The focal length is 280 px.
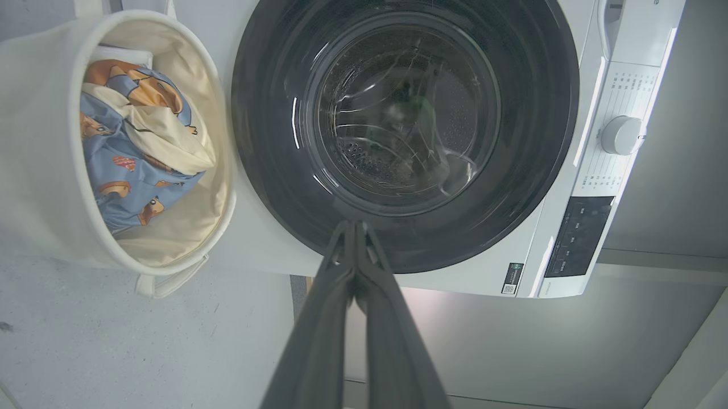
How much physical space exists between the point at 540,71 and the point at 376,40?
230 mm

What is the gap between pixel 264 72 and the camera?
39.9 cm

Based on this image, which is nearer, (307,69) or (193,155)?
(193,155)

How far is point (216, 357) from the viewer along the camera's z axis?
84.8 centimetres

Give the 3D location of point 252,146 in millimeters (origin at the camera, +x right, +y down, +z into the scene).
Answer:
(-172, -78, 427)

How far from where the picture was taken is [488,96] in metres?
0.404

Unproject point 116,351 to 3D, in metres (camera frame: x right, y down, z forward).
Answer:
(-0.477, 0.297, 0.507)

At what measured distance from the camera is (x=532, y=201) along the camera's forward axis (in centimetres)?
40.3

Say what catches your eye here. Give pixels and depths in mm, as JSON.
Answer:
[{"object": "white dial", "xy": [621, 134], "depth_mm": 386}, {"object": "door", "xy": [397, 131], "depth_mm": 459}]

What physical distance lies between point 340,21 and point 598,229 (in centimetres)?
54.2

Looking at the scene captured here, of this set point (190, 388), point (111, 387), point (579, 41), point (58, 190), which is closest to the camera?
point (58, 190)

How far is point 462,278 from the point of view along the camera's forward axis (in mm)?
509

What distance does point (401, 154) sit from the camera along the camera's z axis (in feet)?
1.529

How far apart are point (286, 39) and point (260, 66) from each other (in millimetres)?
54

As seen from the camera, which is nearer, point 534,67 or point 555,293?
point 534,67

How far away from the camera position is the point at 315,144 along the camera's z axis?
0.467 metres

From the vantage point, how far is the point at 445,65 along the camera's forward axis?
409 millimetres

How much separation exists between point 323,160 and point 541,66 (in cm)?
34.2
